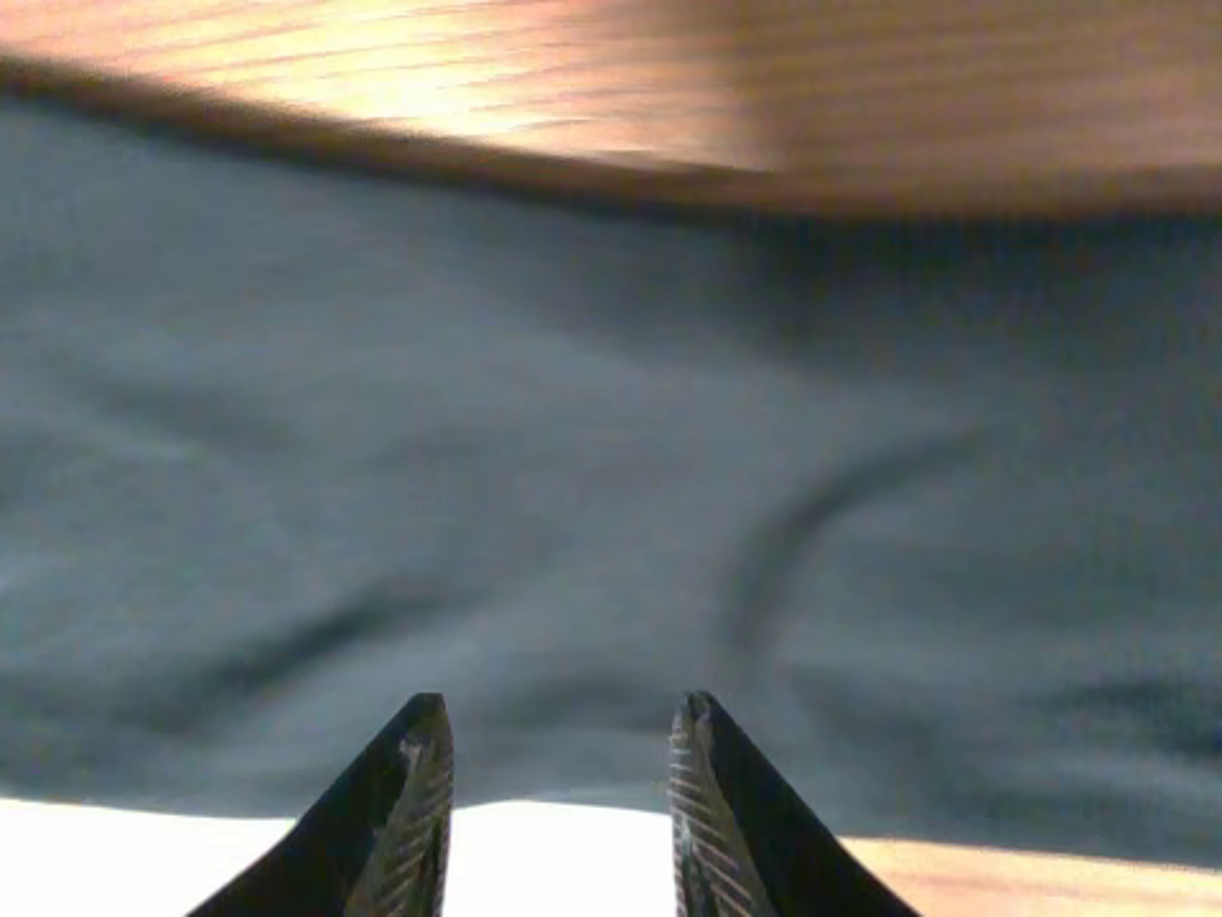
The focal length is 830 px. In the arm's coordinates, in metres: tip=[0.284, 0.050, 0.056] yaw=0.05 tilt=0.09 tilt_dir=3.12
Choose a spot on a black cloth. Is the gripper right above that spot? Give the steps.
Black cloth: pixel (260, 444)
Where the gripper would land: (597, 483)
Gap right in the image ≈ -0.068 m
Gap up in the image ≈ 0.004 m
Image right, in the arm's axes = (cos(yaw), sin(yaw)) = (cos(0.05), sin(0.05)) = (0.999, 0.050)
Image up, in the arm's axes = (-sin(yaw), cos(yaw)) = (-0.050, 0.999)
Move = gap right × image right + gap up × image up = -0.068 × (0.999, 0.050) + 0.004 × (-0.050, 0.999) = (-0.068, 0.001) m
Goal = tip + move = (0.284, 0.050) + (-0.068, 0.001) = (0.216, 0.051) m
Distance to move = √((-0.068)² + 0.001²) = 0.068 m
Lined up (within 0.02 m)? 0.068 ≥ 0.02, so no
